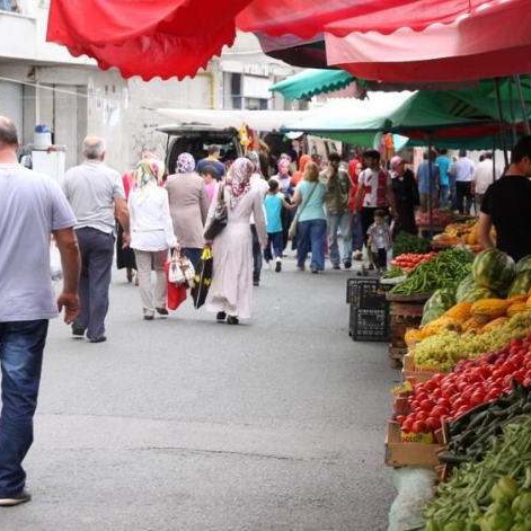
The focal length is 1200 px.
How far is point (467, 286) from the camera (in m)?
8.75
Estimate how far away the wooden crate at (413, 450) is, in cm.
479.3
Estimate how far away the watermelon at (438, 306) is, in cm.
925.8
